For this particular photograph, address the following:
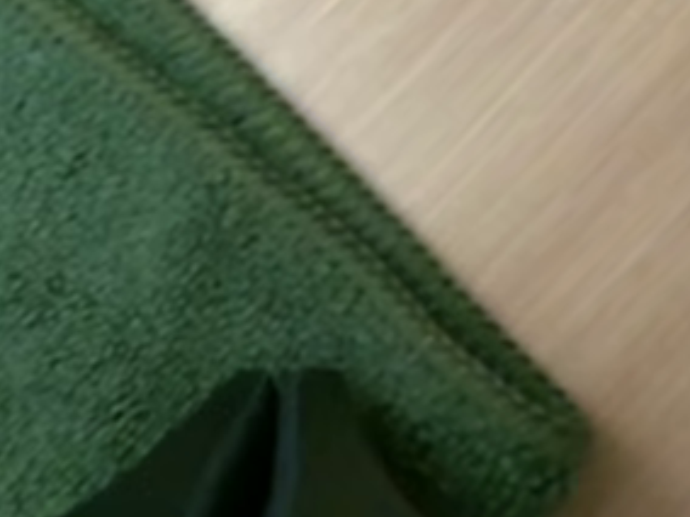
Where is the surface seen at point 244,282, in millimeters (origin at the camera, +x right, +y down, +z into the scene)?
(-13, 3, 125)

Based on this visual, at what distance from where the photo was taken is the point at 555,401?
11.8 centimetres

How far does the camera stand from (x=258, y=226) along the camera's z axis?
125mm

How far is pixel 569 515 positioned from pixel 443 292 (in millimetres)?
31

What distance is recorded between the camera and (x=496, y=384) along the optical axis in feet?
0.38

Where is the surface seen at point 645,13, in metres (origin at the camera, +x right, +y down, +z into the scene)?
(0.040, -0.033, 0.122)

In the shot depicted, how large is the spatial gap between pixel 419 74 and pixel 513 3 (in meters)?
0.02

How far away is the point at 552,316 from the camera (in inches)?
4.76

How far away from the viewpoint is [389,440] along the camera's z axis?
11.8 cm

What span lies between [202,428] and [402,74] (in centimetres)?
5.8

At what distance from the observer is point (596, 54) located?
0.12 m

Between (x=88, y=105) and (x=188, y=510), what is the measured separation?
0.238 feet

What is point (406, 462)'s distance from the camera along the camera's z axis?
117 mm

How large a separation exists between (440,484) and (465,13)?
0.06 meters

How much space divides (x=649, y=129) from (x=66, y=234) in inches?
3.16

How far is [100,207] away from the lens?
132mm

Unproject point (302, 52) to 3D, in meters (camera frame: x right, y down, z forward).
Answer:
(-0.006, -0.030, 0.133)

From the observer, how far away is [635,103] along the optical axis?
0.12 m
